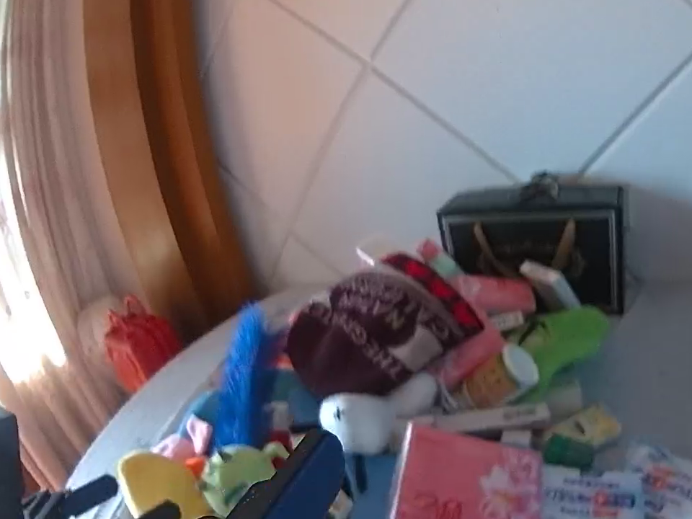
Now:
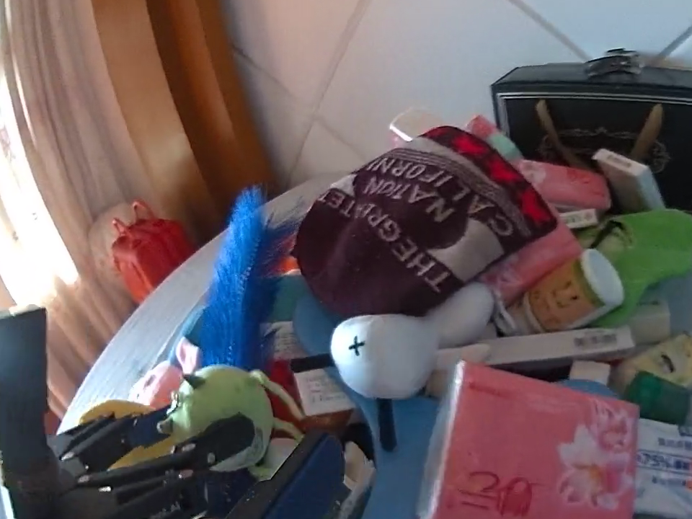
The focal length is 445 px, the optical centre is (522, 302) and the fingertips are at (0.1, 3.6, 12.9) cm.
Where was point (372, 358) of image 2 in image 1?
[350, 423]
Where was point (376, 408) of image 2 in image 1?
[353, 461]
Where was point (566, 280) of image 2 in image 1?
[492, 368]
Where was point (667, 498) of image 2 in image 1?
out of view
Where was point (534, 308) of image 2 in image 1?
[470, 391]
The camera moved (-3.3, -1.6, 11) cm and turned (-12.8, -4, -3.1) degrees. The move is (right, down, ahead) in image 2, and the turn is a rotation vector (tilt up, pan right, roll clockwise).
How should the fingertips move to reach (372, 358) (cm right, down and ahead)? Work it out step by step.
In image 1: (350, 423)
Lens distortion: too large to triangulate
Depth by eye ≈ 26.0 cm
Right of the camera ≈ -9.2 cm
Down from the camera ≈ 3.4 cm
Offset = (right, down, depth) − fingertips = (-9.2, 3.4, 26.0) − (0.1, 3.6, 12.9) = (-9.3, -0.2, 13.1) cm
Is that point where the fingertips would close? no
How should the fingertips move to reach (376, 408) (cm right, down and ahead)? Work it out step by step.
In image 1: (353, 461)
Lens distortion: too large to triangulate
Depth by eye ≈ 27.0 cm
Right of the camera ≈ -9.4 cm
Down from the camera ≈ 6.8 cm
Offset = (right, down, depth) − fingertips = (-9.4, 6.8, 27.0) − (0.1, 3.6, 12.9) = (-9.5, 3.2, 14.1) cm
Is that point where the fingertips would close? no
